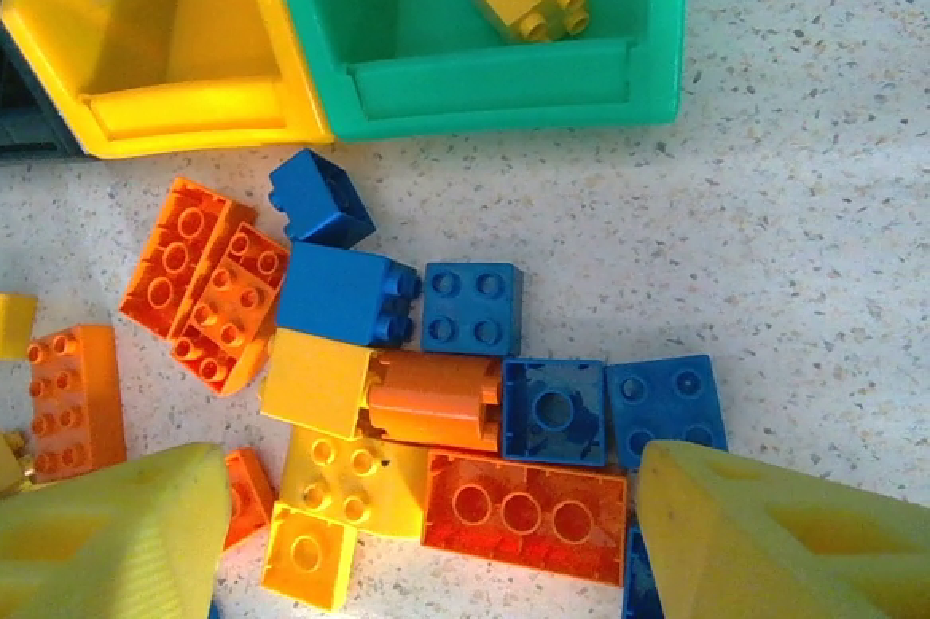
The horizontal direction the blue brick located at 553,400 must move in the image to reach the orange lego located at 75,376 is left.
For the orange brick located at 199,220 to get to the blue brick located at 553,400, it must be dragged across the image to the right.
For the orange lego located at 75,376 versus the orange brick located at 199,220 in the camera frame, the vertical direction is down.
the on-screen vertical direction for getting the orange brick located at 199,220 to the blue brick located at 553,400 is down
